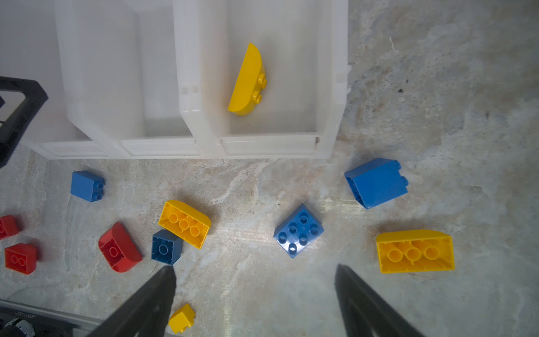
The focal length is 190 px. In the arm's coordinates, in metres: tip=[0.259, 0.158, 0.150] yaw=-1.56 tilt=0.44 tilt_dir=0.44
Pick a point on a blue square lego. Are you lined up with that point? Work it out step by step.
Blue square lego: pixel (299, 230)
Going straight down, the gripper lands at: (283, 205)
Error right in the image ≈ 0.019 m
Error up in the image ≈ -0.021 m
Image right, in the arm's axes = (cos(yaw), sin(yaw)) = (cos(-1.56), sin(-1.56)) = (0.011, -1.000)
Image up, in the arm's axes = (-sin(yaw), cos(yaw)) = (1.000, 0.011)
Move = error right × image right + error up × image up = 0.019 × (0.011, -1.000) + (-0.021) × (1.000, 0.011) = (-0.021, -0.019) m
Target = tip + move = (0.259, 0.158) + (-0.021, -0.019) = (0.238, 0.139) m
Length of the move = √((-0.021)² + (-0.019)²) = 0.028 m
Lined up (within 0.02 m)? 0.028 ≥ 0.02, so no
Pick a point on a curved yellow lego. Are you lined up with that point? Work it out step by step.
Curved yellow lego: pixel (248, 82)
Going straight down, the gripper lands at: (283, 205)
Error right in the image ≈ -0.033 m
Error up in the image ≈ 0.124 m
Image right, in the arm's axes = (cos(yaw), sin(yaw)) = (cos(-1.56), sin(-1.56)) = (0.011, -1.000)
Image up, in the arm's axes = (-sin(yaw), cos(yaw)) = (1.000, 0.011)
Move = error right × image right + error up × image up = -0.033 × (0.011, -1.000) + 0.124 × (1.000, 0.011) = (0.124, 0.034) m
Target = tip + move = (0.259, 0.158) + (0.124, 0.034) = (0.383, 0.192) m
Length of the move = √(0.124² + 0.034²) = 0.129 m
Lined up (within 0.02 m)? 0.129 ≥ 0.02, so no
